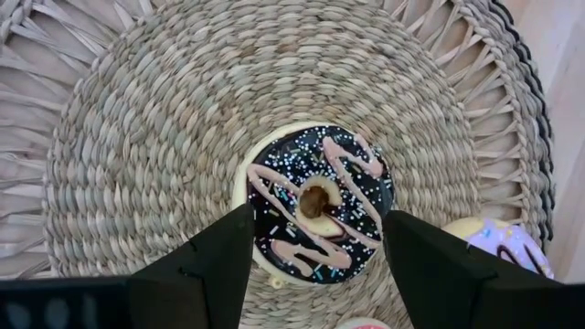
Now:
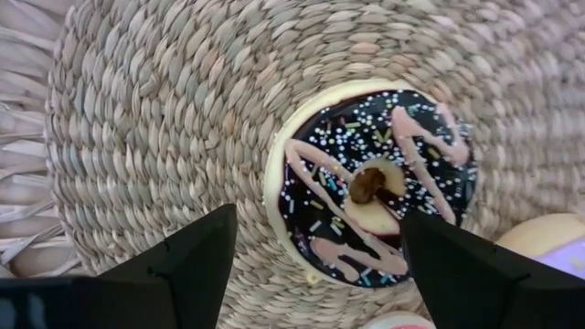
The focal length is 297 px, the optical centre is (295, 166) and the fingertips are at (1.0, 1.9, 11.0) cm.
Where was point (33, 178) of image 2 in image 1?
[28, 217]
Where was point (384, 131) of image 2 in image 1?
[318, 154]
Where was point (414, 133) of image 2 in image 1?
[340, 155]
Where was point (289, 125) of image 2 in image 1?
[249, 156]
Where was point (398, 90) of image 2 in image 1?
[325, 125]
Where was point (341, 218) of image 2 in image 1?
[293, 223]
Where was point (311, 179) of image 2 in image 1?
[268, 193]
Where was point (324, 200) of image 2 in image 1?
[279, 209]
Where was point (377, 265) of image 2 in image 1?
[326, 261]
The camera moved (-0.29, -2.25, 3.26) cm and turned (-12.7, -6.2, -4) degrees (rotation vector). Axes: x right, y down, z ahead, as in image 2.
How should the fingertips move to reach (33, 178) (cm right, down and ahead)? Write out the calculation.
Match in image 1: (28, 217)
Lens distortion: small
Without the rotation = (28, 217) rotated by (12.7, 6.2, 4) degrees = (82, 133)
Disparity in x = 82 - 33 = 49 px
Pixels from centre = 82 - 295 = -213 px
Depth = (focal length × move right - pixels from centre × move ahead) / disparity = (297 × (-0.29) - (-213) × 3.26) / 49 = (-86.13 - (-694.38)) / 49 = 608.25 / 49 = 12.4 cm
Right of the camera ≈ -11.1 cm
Down from the camera ≈ 0.5 cm
From the fingertips = (right, down, depth) - fingertips = (-11.1, 0.5, 12.4) - (1.0, 1.9, 11.0) = (-12.1, -1.4, 1.4) cm
Between the fingers? no
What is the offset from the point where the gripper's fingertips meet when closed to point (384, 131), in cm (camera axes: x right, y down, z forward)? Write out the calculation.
Match in image 1: (318, 154)
Lens distortion: small
Without the rotation = (318, 154) rotated by (12.7, 6.2, 4) degrees = (355, 89)
Disparity in y = 89 - 131 = -42 px
Pixels from centre = 89 - 166 = -77 px
Depth = (focal length × move down - pixels from centre × move ahead) / disparity = (297 × (-2.25) - (-77) × 3.26) / (-42) = (-668.25 - (-251.02)) / (-42) = -417.23 / (-42) = 9.9 cm
Right of the camera = (x - centre x) × depth / focal length = (384 - 295) × 9.9 / 297 = 3.0 cm
Down from the camera = (y - centre y) × depth / focal length = (131 - 166) × 9.9 / 297 = -1.2 cm
From the fingertips = (right, down, depth) - fingertips = (3.0, -1.2, 9.9) - (1.0, 1.9, 11.0) = (2.0, -3.1, -1.1) cm
Between the fingers? no
